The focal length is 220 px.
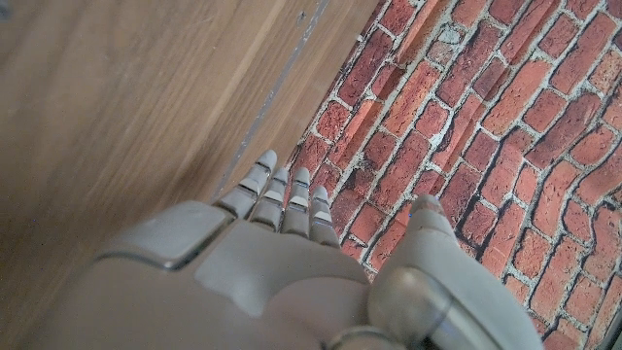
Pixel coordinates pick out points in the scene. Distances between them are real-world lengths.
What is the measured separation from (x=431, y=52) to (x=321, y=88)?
289mm

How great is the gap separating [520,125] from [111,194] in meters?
0.74

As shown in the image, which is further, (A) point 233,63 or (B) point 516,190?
(B) point 516,190

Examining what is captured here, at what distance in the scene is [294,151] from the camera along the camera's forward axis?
0.54 meters

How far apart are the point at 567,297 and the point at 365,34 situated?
726 millimetres

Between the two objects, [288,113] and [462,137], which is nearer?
[288,113]

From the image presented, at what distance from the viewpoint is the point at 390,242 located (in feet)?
1.74

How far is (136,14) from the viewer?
0.327ft

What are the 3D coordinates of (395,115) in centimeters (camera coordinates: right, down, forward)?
(19.5, -15.1, 52.4)

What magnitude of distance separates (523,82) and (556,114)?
3.98 inches

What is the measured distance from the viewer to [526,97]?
1.675 ft

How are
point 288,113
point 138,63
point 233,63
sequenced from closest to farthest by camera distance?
point 138,63
point 233,63
point 288,113

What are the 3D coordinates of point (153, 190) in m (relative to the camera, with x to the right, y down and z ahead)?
(-0.126, 0.005, 0.168)

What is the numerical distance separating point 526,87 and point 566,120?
111 mm

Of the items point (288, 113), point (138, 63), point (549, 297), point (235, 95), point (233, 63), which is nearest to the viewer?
point (138, 63)

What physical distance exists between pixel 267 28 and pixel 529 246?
2.182ft

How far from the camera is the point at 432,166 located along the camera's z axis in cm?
51.7

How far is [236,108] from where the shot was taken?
214mm

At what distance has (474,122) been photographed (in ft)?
1.73

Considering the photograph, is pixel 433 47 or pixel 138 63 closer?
pixel 138 63

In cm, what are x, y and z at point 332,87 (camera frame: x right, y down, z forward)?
(4.5, -21.7, 53.6)

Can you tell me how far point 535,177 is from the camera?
52.3 cm

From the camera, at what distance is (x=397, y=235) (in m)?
0.53
